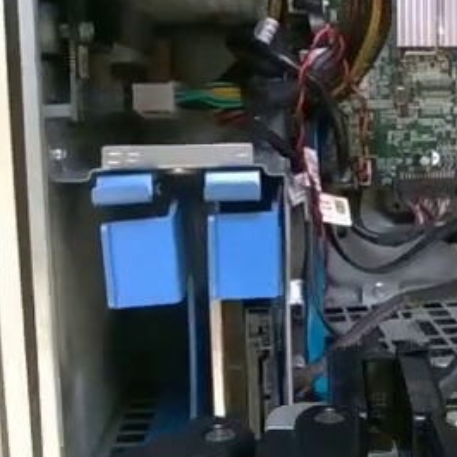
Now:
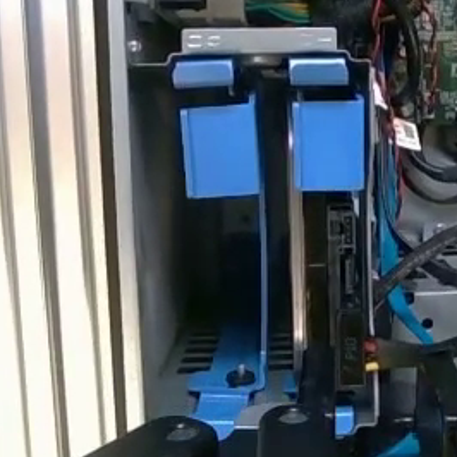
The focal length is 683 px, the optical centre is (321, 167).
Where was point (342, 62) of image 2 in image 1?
[257, 177]
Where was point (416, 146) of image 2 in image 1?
[346, 221]
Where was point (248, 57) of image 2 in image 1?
[168, 170]
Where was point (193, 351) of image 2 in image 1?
[127, 428]
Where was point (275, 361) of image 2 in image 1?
hidden
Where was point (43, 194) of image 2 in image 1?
out of view
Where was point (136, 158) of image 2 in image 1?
[57, 272]
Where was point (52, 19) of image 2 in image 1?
out of view
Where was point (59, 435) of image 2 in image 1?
out of view
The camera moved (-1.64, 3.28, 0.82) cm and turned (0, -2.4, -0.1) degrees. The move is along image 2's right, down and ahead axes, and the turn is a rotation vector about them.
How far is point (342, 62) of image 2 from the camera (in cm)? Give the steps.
Same point in image 1: (257, 177)
Lens distortion: small
With the camera's turn undone = (257, 177) rotated by (0, 2.4, 0.1) degrees = (286, 177)
Disparity in y = 177 - 62 = 115 px
Pixels from centre = 177 - 167 = 10 px
Depth = (focal length * move down - pixels from centre * move ahead) / disparity = (683 * 3.28 - 10 * 0.82) / 115 = (2240.24 - 8.2) / 115 = 2232.04 / 115 = 19.4 cm
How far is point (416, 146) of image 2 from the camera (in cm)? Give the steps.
Same point in image 1: (346, 221)
Lens distortion: small
With the camera's turn undone = (346, 221) rotated by (0, 2.4, 0.1) degrees = (375, 221)
Disparity in y = 221 - 146 = 75 px
Pixels from centre = 221 - 167 = 54 px
Depth = (focal length * move down - pixels from centre * move ahead) / disparity = (683 * 3.28 - 54 * 0.82) / 75 = (2240.24 - 44.28) / 75 = 2195.96 / 75 = 29.3 cm
